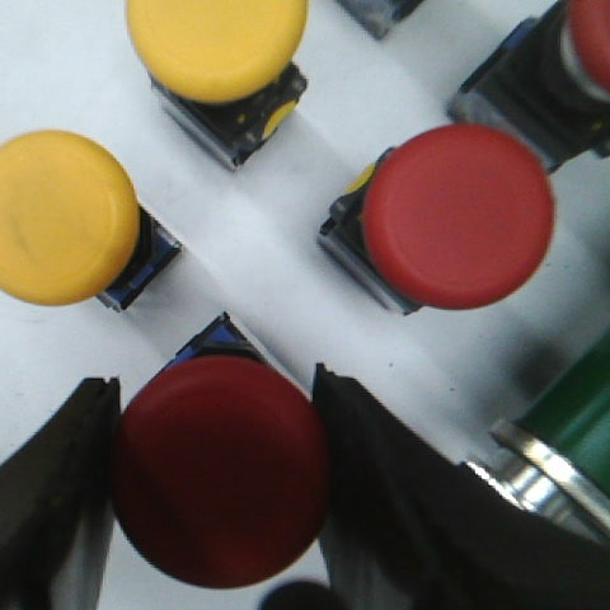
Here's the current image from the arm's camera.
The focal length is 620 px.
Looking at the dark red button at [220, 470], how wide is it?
I'd estimate 1.5 inches.
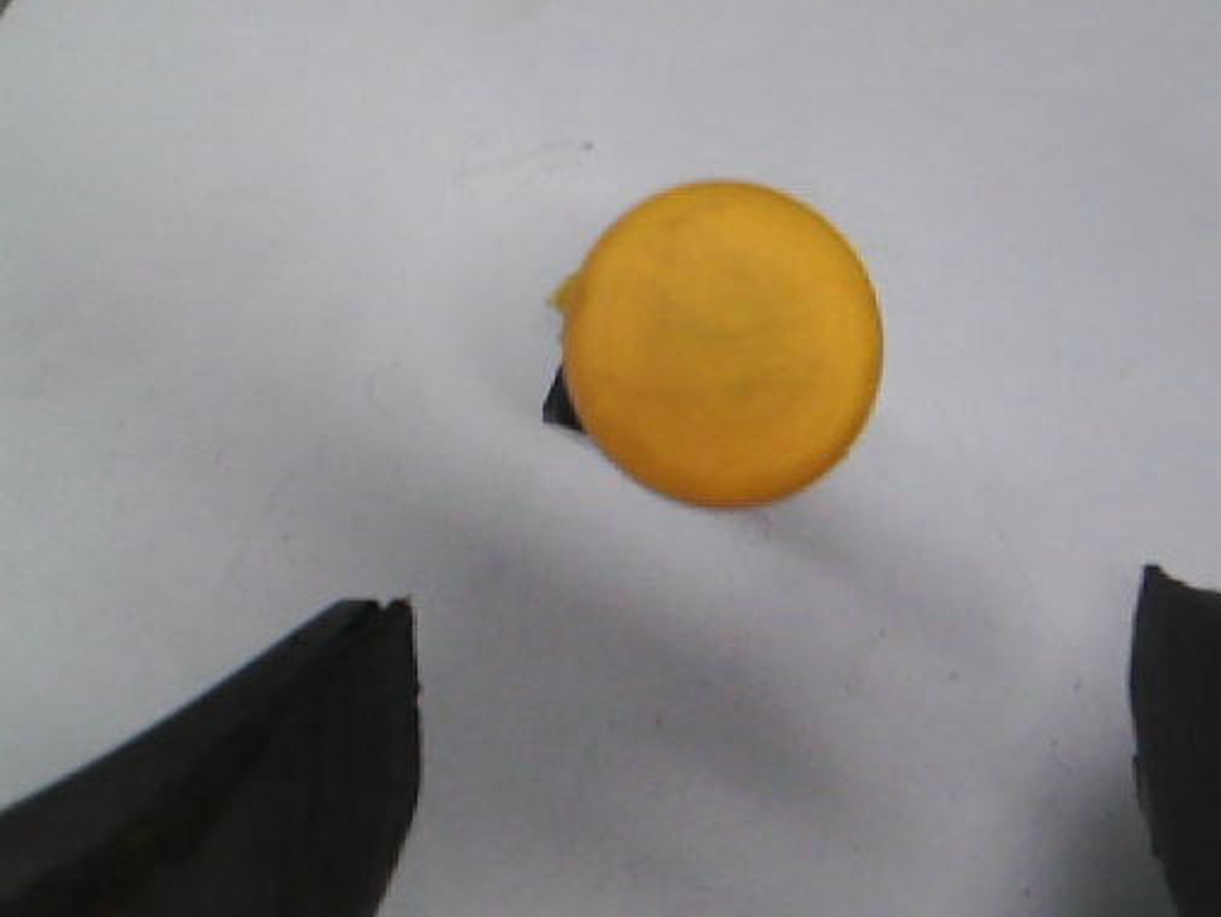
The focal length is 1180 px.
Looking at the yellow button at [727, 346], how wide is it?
I'd estimate 1.5 inches.
